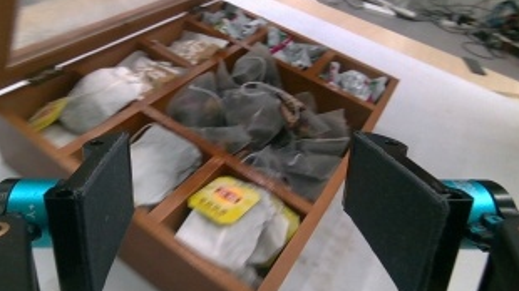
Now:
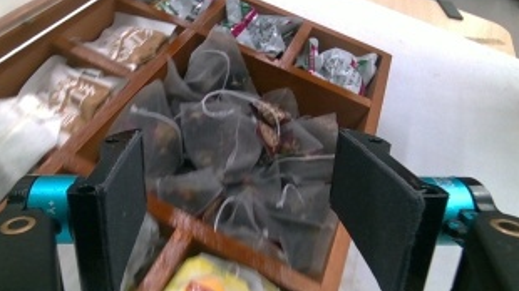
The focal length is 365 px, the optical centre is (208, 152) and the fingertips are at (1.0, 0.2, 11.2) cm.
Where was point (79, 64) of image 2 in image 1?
[156, 57]
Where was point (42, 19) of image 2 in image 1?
[136, 24]
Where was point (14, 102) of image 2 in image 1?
[112, 70]
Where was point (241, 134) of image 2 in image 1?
[267, 108]
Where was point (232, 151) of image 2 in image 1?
[258, 118]
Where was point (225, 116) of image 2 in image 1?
[257, 95]
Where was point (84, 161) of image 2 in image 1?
[154, 110]
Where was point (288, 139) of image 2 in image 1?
[305, 125]
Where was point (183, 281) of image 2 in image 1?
[215, 186]
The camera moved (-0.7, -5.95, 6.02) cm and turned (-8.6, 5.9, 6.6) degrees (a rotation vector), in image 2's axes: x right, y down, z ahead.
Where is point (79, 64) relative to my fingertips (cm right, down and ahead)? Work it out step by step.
Match in image 1: (156, 57)
Lens distortion: small
Corrected for the turn = (156, 57) rotated by (8.6, -5.9, -6.6) degrees = (98, 2)
Shift in y = 2 − 64 = -62 px
Pixels from centre = 2 − 152 = -150 px
Depth = (focal length × move down − pixels from centre × move ahead) / shift = (365 × (-5.95) − (-150) × 6.02) / (-62) = (-2171.75 − (-903)) / (-62) = -1268.75 / (-62) = 20.5 cm
Right of the camera = (x − centre x) × depth / focal length = (79 − 208) × 20.5 / 365 = -7.2 cm
Down from the camera = (y − centre y) × depth / focal length = (64 − 152) × 20.5 / 365 = -4.9 cm
From the fingertips = (right, down, depth) − fingertips = (-7.2, -4.9, 20.5) − (1.0, 0.2, 11.2) = (-8.2, -5.1, 9.3) cm
Would closing now pinch that exact spot? no
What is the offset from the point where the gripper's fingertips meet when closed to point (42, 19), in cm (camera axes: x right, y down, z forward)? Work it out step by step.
Match in image 1: (136, 24)
Lens distortion: small
Corrected for the turn = (136, 24) rotated by (8.6, -5.9, -6.6) degrees = (70, -34)
Shift in y = -34 − 19 = -53 px
Pixels from centre = -34 − 152 = -186 px
Depth = (focal length × move down − pixels from centre × move ahead) / shift = (365 × (-5.95) − (-186) × 6.02) / (-53) = (-2171.75 − (-1119.72)) / (-53) = -1052.03 / (-53) = 19.8 cm
Right of the camera = (x − centre x) × depth / focal length = (42 − 208) × 19.8 / 365 = -9.0 cm
Down from the camera = (y − centre y) × depth / focal length = (19 − 152) × 19.8 / 365 = -7.2 cm
From the fingertips = (right, down, depth) − fingertips = (-9.0, -7.2, 19.8) − (1.0, 0.2, 11.2) = (-10.0, -7.4, 8.6) cm
Would closing now pinch that exact spot? no
